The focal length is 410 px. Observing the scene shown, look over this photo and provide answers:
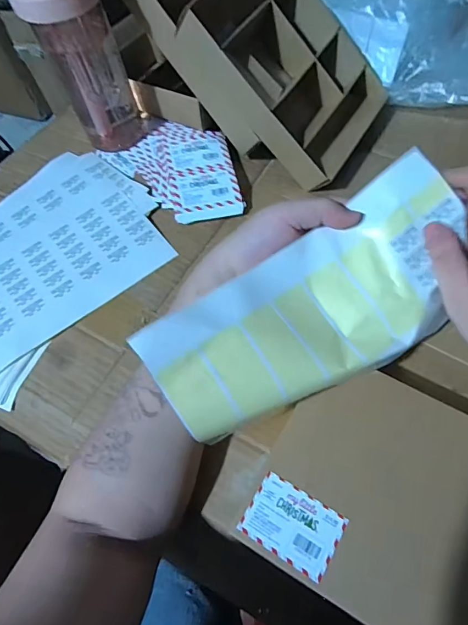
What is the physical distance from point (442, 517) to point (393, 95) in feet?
1.585

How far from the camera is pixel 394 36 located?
514 millimetres

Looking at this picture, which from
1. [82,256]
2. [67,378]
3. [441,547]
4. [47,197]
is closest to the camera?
[441,547]

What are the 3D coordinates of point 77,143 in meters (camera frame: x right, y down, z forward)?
(-0.205, -0.220, 0.570)

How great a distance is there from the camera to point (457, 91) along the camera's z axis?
466 mm

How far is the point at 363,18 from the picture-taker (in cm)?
51.6

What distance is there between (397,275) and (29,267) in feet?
1.192

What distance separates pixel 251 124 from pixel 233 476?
36.2cm

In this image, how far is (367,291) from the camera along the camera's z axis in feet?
0.995

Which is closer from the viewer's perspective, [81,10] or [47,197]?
[81,10]

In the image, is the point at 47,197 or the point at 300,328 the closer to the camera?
the point at 300,328

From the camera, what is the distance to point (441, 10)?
502 millimetres

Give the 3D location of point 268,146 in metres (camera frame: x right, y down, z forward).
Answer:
(0.040, -0.183, 0.467)

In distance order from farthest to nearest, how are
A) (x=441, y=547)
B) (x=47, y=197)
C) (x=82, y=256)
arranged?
1. (x=47, y=197)
2. (x=82, y=256)
3. (x=441, y=547)

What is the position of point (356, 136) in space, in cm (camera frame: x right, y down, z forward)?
(14.5, -20.4, 48.5)

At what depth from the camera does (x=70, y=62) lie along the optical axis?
1.525ft

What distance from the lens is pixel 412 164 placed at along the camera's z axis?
30.7cm

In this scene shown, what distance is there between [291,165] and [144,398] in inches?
12.20

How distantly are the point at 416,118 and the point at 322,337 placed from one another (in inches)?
15.33

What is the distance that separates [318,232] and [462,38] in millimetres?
391

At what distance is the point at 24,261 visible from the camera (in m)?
0.448

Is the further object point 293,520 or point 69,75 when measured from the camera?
point 69,75

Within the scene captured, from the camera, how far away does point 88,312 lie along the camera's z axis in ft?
1.388
